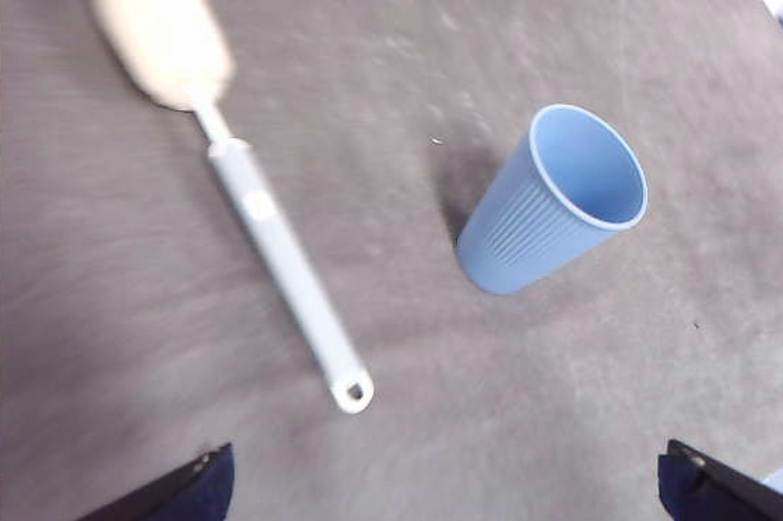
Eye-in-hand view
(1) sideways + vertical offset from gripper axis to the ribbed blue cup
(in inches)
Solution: Move 2.3 inches to the right and 0.3 inches up.
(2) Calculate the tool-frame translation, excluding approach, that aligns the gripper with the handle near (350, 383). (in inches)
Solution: In the gripper frame, pointing the fingers straight at the handle near (350, 383) calls for a shift of 2.1 inches to the left and 2.9 inches down.
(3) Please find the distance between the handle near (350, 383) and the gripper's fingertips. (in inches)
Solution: Around 8.7 inches to the handle.
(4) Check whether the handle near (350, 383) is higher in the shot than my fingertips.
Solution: Yes.
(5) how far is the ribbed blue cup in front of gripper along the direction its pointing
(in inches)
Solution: 9.0 inches along the approach axis.
